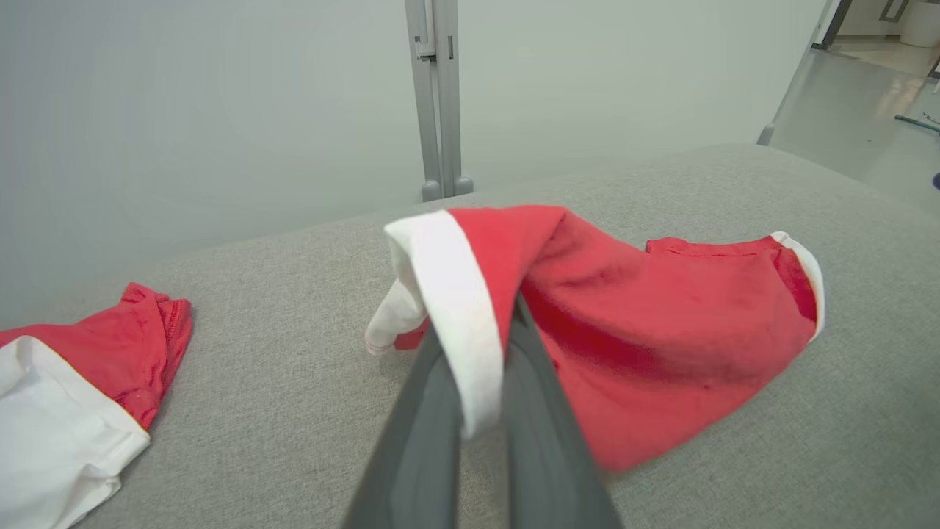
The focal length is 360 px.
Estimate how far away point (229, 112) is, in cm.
54.9
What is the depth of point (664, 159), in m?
0.545
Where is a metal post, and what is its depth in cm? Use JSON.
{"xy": [446, 95], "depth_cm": 64.4}
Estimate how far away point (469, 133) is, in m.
0.701
